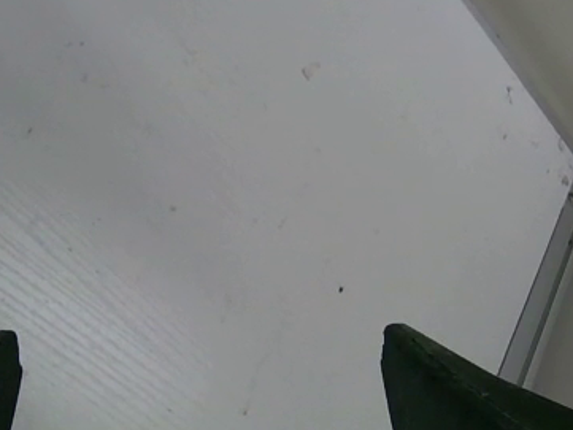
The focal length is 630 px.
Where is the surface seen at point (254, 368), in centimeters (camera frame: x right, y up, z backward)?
(-1.9, -9.1, -36.4)

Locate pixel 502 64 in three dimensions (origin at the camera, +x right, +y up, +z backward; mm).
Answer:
(185, 129, -571)

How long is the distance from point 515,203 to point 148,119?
336 millimetres

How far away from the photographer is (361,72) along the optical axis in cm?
46.3

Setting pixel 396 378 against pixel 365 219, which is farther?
pixel 365 219

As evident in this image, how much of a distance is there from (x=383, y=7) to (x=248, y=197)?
20.3cm

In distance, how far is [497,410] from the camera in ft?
0.304

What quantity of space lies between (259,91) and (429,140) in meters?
0.156

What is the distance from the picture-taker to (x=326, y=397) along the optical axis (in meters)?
0.392

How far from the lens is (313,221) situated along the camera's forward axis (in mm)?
412

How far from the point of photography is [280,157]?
1.328ft

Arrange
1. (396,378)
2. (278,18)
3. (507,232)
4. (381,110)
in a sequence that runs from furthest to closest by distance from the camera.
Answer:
(507,232), (381,110), (278,18), (396,378)

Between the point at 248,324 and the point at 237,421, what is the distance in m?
0.056

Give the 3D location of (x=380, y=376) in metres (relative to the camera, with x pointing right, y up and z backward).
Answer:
(0.062, -0.109, -0.423)

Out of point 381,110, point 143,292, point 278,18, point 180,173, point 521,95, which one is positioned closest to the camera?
point 143,292

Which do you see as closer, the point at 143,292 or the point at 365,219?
the point at 143,292

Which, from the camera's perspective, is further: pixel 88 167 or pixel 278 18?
pixel 278 18

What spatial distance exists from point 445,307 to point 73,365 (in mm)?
281

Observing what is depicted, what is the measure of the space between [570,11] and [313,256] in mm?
330

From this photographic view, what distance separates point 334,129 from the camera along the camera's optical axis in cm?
43.7

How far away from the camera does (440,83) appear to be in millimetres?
515

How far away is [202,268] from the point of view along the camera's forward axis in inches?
14.01

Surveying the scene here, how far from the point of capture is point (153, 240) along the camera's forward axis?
0.340 metres
